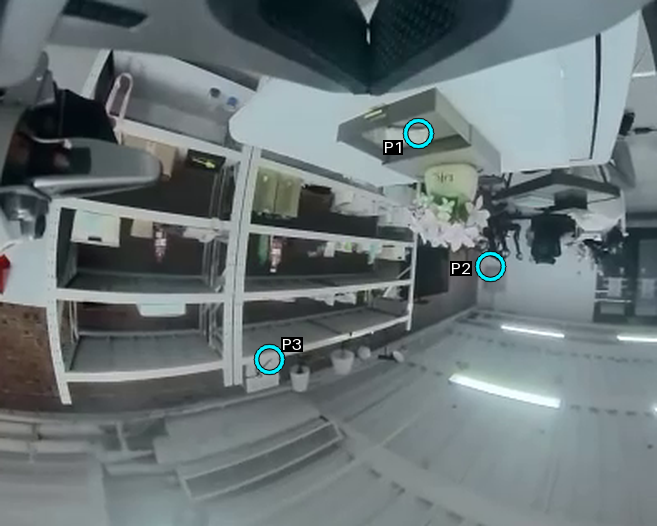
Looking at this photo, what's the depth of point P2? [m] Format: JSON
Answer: {"answer_m": 5.19}
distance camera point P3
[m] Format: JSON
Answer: {"answer_m": 1.80}
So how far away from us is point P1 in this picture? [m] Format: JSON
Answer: {"answer_m": 0.43}
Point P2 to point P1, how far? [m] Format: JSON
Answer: {"answer_m": 5.98}
